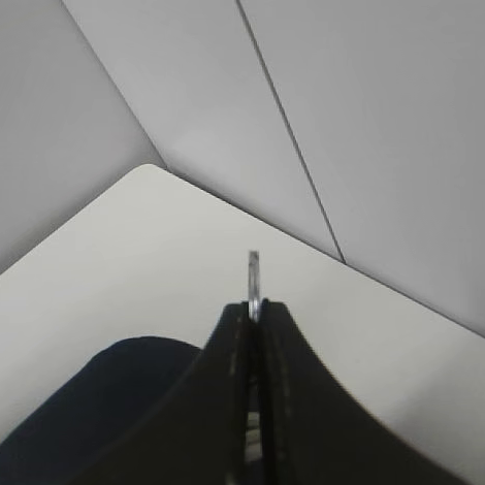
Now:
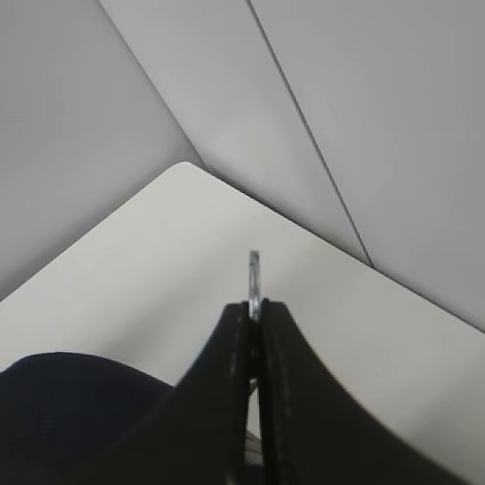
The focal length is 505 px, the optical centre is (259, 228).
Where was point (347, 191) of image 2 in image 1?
[325, 192]
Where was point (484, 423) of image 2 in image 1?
[462, 406]
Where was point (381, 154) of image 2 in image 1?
[366, 157]
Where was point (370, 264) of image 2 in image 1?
[342, 260]
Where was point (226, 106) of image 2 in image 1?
[199, 109]
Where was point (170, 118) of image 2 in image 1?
[131, 118]
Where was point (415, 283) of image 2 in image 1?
[389, 278]
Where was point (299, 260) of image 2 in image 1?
[274, 259]
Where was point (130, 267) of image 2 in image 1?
[96, 271]
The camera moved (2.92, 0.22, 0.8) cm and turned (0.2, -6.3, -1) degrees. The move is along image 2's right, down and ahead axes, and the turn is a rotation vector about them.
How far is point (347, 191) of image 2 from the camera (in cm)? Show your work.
Match in image 1: (325, 192)
Lens distortion: small
With the camera's turn undone = (325, 192) rotated by (-0.2, 6.3, 1) degrees = (383, 195)
Shift in x = 383 − 347 = 36 px
Pixels from centre = 383 − 259 = 124 px
Depth = (focal length × move right − pixels from centre × move ahead) ÷ shift = (505 × 2.92 − 124 × 0.8) ÷ 36 = (1474.6 − 99.2) ÷ 36 = 1375.4 ÷ 36 = 38.2 cm
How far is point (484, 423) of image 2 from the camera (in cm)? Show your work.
Match in image 1: (462, 406)
Lens distortion: small
With the camera's turn undone = (462, 406) rotated by (-0.2, 6.3, 1) degrees = (527, 422)
Shift in x = 527 − 484 = 43 px
Pixels from centre = 527 − 259 = 268 px
Depth = (focal length × move right − pixels from centre × move ahead) ÷ shift = (505 × 2.92 − 268 × 0.8) ÷ 43 = (1474.6 − 214.4) ÷ 43 = 1260.2 ÷ 43 = 29.3 cm
